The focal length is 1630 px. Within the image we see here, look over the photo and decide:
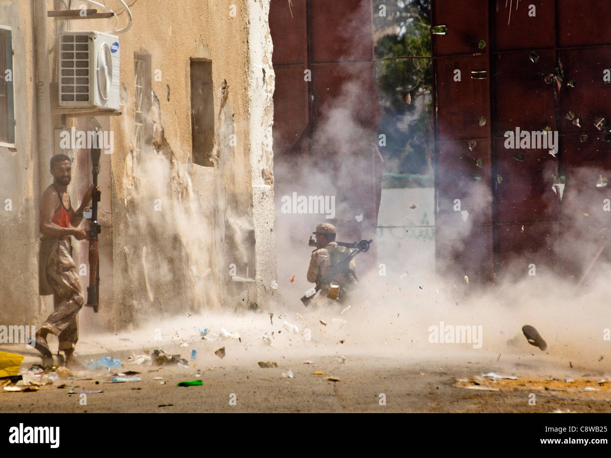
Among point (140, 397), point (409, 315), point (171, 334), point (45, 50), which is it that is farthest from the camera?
point (409, 315)

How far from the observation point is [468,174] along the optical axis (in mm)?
23637

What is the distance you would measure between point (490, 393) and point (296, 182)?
13.3 m

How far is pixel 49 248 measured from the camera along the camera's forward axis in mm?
13199

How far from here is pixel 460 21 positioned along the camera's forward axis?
77.4 feet

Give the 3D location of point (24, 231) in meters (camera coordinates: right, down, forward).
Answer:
(-2.38, 0.03, 13.78)

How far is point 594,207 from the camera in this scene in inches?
913

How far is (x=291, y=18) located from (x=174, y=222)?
6434 mm

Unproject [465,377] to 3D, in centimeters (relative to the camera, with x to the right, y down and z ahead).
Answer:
(122, 114, 1244)

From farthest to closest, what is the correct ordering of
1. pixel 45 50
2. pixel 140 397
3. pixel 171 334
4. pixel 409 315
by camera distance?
pixel 409 315 > pixel 171 334 > pixel 45 50 > pixel 140 397

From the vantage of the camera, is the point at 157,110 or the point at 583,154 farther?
the point at 583,154

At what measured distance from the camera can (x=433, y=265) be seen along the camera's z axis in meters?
23.8

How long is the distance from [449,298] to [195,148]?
520 centimetres

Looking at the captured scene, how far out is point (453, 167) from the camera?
77.9ft

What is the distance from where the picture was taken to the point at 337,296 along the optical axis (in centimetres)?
1892

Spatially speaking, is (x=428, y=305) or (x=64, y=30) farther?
(x=428, y=305)

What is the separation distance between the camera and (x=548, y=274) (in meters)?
23.5

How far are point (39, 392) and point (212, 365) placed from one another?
319cm

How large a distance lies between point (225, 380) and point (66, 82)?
3.46 metres

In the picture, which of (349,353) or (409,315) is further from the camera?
(409,315)

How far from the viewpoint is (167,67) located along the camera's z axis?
18.6m

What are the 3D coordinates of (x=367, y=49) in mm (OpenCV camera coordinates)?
(906, -2636, 23858)
